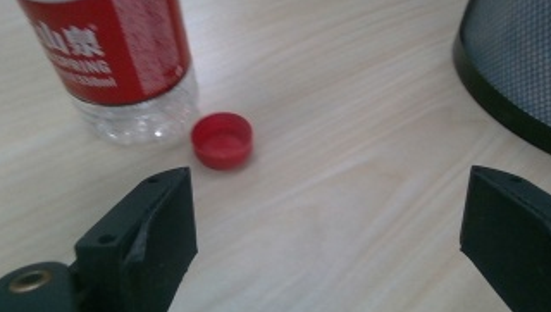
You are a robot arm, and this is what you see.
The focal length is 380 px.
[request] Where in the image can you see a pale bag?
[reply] not visible
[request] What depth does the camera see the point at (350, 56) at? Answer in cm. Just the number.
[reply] 27.2
